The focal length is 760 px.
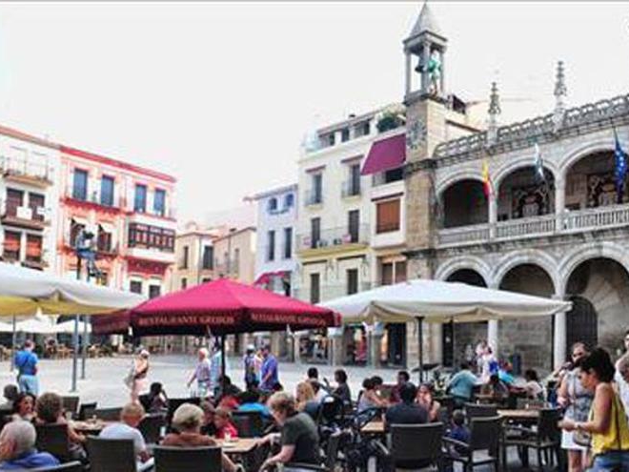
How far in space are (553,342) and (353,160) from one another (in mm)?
16144

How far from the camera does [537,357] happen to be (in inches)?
1126

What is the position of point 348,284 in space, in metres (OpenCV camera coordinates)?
(1.73, 2.47, 38.84)

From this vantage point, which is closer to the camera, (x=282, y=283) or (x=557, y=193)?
(x=557, y=193)

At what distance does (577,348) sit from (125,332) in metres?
5.27

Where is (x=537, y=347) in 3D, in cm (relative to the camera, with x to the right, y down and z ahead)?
(843, 423, 2860)

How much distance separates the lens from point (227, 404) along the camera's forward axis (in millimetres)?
8606

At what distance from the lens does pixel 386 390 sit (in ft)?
37.9

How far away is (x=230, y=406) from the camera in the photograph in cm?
861

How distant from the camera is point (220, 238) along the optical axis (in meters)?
59.3

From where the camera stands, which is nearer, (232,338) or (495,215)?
(495,215)

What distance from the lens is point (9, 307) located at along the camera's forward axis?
9797 mm

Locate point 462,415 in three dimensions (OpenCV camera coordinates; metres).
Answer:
(1.70, 2.06, 8.71)

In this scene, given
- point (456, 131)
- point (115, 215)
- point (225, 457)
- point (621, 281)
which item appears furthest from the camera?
point (115, 215)

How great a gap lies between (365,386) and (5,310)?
471 centimetres

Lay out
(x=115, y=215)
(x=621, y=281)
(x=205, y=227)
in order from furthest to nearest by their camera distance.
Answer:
(x=205, y=227) > (x=115, y=215) > (x=621, y=281)

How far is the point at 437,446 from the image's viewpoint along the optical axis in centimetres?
718

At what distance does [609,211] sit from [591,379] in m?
21.3

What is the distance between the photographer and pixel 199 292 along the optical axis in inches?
352

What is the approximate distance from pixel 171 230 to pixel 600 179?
36144mm

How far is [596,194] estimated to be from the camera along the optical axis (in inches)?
1080

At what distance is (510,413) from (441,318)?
11.4ft

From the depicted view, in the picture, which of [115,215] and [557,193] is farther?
[115,215]
